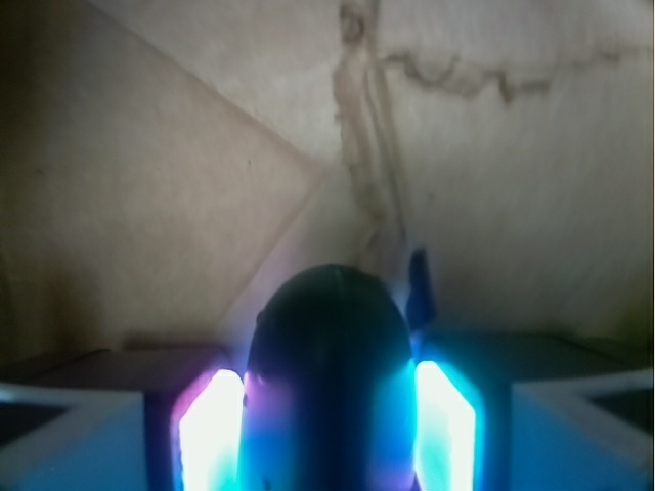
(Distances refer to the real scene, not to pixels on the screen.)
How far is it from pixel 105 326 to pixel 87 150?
4.7 centimetres

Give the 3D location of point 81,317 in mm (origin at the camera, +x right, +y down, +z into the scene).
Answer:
(-64, 19, 91)

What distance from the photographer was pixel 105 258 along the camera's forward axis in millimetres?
88

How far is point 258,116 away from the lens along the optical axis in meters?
0.08

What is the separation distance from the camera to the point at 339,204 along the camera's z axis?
0.261ft

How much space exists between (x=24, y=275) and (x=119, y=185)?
0.139 ft

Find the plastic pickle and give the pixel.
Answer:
[330, 380]

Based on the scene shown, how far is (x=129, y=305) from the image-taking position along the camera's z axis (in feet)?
0.29

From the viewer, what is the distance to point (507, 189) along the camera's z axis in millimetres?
74

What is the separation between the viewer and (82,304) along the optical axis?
0.09 metres

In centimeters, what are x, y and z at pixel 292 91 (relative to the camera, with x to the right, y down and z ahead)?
(-0.4, -3.6, 7.7)

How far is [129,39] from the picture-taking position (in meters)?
0.08

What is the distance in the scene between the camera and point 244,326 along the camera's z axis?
8.5 centimetres

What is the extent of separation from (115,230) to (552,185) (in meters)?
0.11

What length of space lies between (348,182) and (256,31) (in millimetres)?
41
